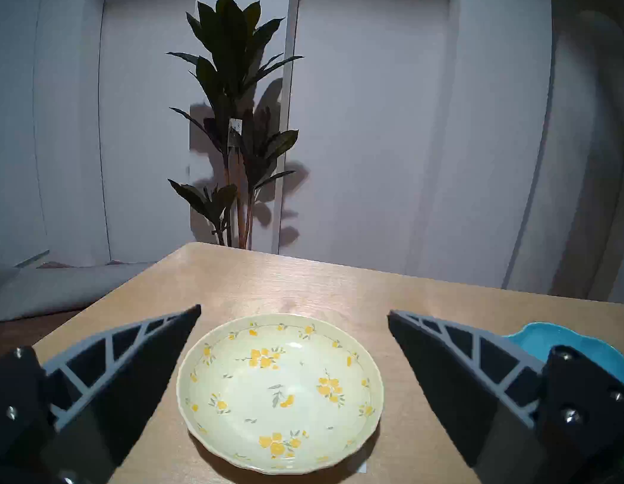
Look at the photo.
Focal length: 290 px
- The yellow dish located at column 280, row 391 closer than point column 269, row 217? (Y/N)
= Y
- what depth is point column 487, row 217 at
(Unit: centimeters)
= 142.5
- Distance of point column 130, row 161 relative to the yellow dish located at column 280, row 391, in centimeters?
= 200.6
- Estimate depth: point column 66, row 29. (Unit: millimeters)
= 1307
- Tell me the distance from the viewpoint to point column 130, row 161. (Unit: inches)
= 69.1
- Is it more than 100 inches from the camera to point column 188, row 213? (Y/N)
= N
